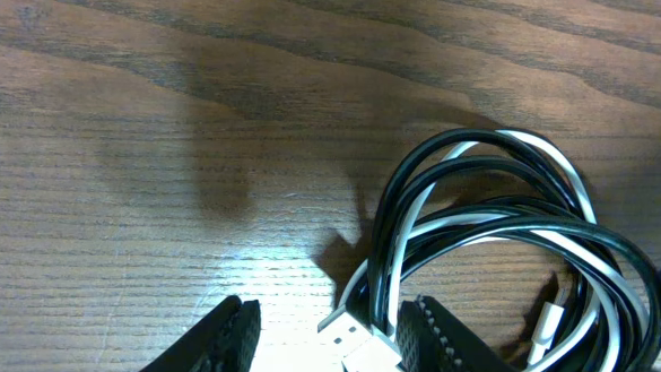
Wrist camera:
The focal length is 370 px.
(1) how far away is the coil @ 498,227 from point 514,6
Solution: They're about 75 millimetres apart.
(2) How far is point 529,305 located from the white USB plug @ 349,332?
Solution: Best guess: 81 millimetres.
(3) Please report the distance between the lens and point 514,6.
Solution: Somewhere near 123 millimetres.
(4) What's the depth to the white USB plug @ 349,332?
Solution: Estimated at 112 millimetres.
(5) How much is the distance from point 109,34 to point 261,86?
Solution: It's about 46 millimetres.
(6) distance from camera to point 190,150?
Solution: 117 millimetres.
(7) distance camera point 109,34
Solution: I'd say 107 millimetres.
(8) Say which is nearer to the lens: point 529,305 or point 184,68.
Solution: Point 184,68 is nearer the lens.
